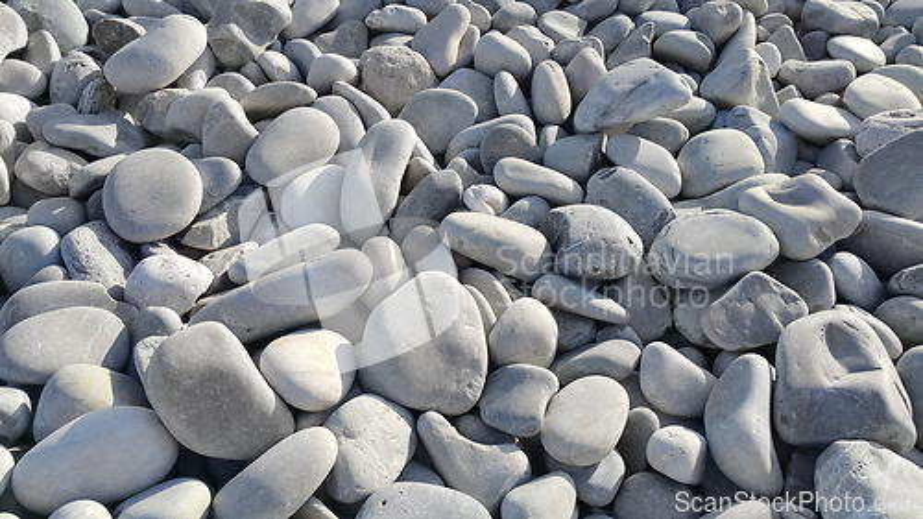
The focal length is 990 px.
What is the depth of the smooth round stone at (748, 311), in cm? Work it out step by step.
Endpoints: (716, 346), (786, 286)
True size ≈ 5.4 cm
Size in the image = √((786 - 716)² + (346 - 286)²) = 92 px
Distance = focal length · true size / size in the image = 990 · 5.4 / 92 = 58.1 cm
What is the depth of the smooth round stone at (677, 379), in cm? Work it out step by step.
Endpoints: (640, 360), (706, 401)
True size ≈ 4.4 cm
Size in the image = √((706 - 640)² + (401 - 360)²) = 78 px
Distance = focal length · true size / size in the image = 990 · 4.4 / 78 = 55.8 cm
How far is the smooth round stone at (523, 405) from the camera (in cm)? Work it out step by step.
Endpoints: (533, 365), (505, 433)
True size ≈ 4.0 cm
Size in the image = √((533 - 505)² + (433 - 365)²) = 74 px
Distance = focal length · true size / size in the image = 990 · 4.0 / 74 = 53.5 cm
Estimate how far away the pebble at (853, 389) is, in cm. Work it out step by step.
Endpoints: (773, 404), (911, 405)
True size ≈ 7.4 cm
Size in the image = √((911 - 773)² + (405 - 404)²) = 138 px
Distance = focal length · true size / size in the image = 990 · 7.4 / 138 = 53.1 cm
